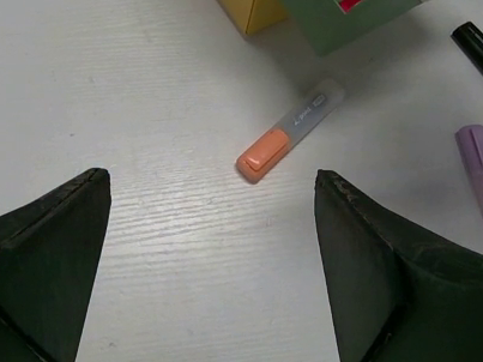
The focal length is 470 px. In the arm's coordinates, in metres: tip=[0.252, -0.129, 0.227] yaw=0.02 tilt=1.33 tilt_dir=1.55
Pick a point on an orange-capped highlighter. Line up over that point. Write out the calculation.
Orange-capped highlighter: pixel (272, 146)
Spot straight below the gripper: (179, 275)
Offset right in the image ≈ 0.069 m
Offset up in the image ≈ 0.099 m
Image right, in the arm's axes = (cos(yaw), sin(yaw)) = (cos(0.02), sin(0.02)) = (1.000, 0.020)
Image up, in the arm's axes = (-sin(yaw), cos(yaw)) = (-0.020, 1.000)
Move = offset right * image right + offset up * image up = 0.069 * (1.000, 0.020) + 0.099 * (-0.020, 1.000) = (0.067, 0.100) m
Goal = tip + move = (0.252, -0.129) + (0.067, 0.100) = (0.319, -0.029) m
Length of the move = sqrt(0.067^2 + 0.100^2) = 0.120 m
Lined up before moving (within 0.02 m)? 0.120 >= 0.02, so no
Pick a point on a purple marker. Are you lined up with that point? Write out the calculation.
Purple marker: pixel (482, 167)
Spot straight below the gripper: (179, 275)
Offset right in the image ≈ 0.250 m
Offset up in the image ≈ 0.090 m
Image right, in the arm's axes = (cos(yaw), sin(yaw)) = (cos(0.02), sin(0.02)) = (1.000, 0.020)
Image up, in the arm's axes = (-sin(yaw), cos(yaw)) = (-0.020, 1.000)
Move = offset right * image right + offset up * image up = 0.250 * (1.000, 0.020) + 0.090 * (-0.020, 1.000) = (0.248, 0.095) m
Goal = tip + move = (0.252, -0.129) + (0.248, 0.095) = (0.500, -0.034) m
Length of the move = sqrt(0.248^2 + 0.095^2) = 0.266 m
Lined up (within 0.02 m)? 0.266 >= 0.02, so no
